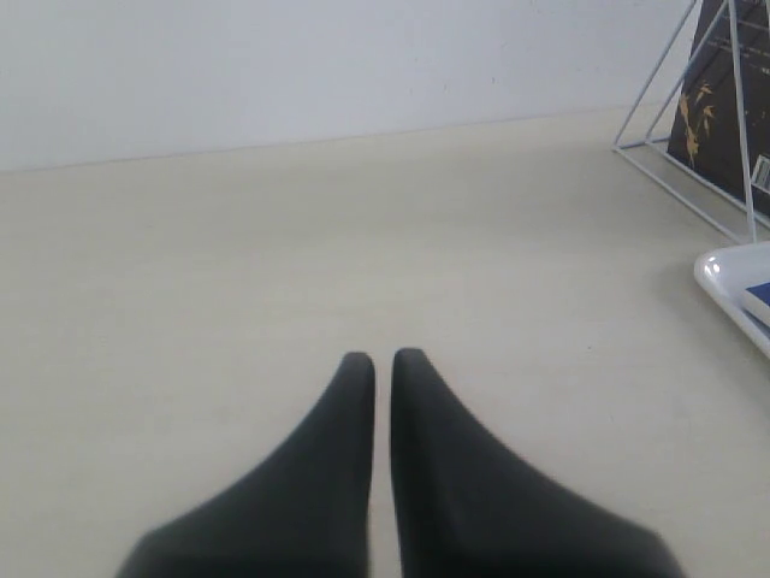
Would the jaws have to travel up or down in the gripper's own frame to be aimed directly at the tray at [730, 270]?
It's down.
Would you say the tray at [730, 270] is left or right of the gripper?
Easy: right.
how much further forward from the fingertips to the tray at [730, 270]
Something like 27.7 centimetres.
